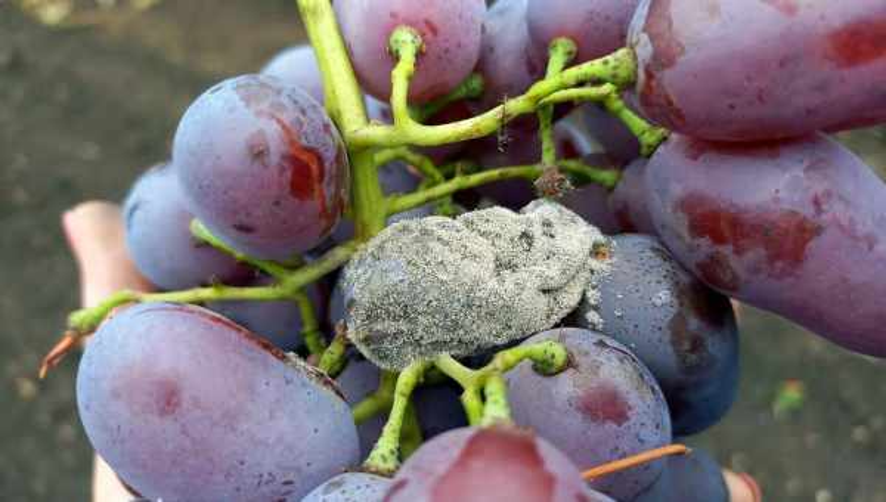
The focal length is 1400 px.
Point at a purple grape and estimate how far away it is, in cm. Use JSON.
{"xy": [668, 328], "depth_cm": 14.4}
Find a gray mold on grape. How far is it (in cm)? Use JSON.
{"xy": [467, 281], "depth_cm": 13.7}
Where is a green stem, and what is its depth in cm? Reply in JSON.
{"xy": [505, 111], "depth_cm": 13.4}
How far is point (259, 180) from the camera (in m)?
0.133
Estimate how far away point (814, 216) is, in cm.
13.4
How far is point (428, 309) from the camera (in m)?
0.137
